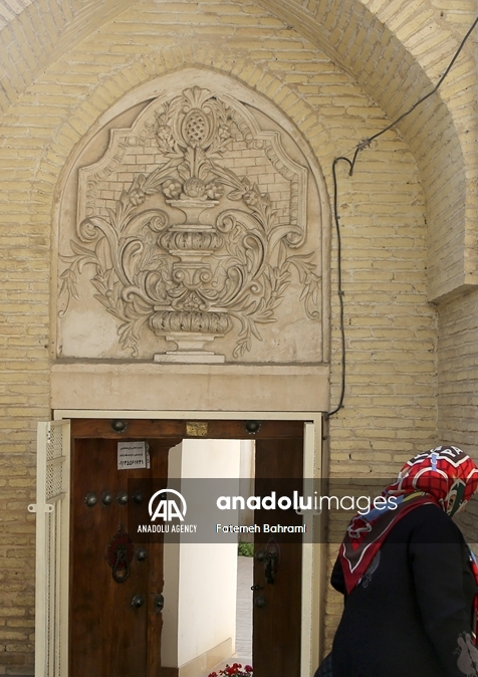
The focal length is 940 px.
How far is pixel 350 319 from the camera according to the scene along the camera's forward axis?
562 cm

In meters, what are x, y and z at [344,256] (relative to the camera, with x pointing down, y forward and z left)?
(-0.49, 5.65, -0.63)

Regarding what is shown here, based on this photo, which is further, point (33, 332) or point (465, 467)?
point (33, 332)

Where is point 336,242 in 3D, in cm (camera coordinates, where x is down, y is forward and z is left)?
(-57, 564, -58)

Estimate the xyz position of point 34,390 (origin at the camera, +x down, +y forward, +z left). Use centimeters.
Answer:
(30, 548, 120)

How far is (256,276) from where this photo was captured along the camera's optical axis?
18.5 feet

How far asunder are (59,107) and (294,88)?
142 cm

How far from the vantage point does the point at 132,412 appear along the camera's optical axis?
18.2 ft

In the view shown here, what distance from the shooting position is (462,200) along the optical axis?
497 cm

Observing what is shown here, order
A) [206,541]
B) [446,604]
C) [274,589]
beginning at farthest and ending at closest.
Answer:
1. [206,541]
2. [274,589]
3. [446,604]

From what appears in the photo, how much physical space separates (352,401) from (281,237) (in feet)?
3.50

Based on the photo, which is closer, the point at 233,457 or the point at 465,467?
the point at 465,467

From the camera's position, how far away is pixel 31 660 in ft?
17.8

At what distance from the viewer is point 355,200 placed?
224 inches

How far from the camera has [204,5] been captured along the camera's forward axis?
18.8 ft

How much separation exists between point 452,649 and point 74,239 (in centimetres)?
351

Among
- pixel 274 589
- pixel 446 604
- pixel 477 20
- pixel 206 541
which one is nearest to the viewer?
pixel 446 604

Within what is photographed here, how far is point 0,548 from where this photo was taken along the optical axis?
5.44 meters

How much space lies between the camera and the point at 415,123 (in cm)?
543

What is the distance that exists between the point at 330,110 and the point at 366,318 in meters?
1.28

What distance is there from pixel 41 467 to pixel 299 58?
2.89 metres

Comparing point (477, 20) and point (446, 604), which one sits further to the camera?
point (477, 20)

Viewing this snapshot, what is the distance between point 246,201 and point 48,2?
62.6 inches
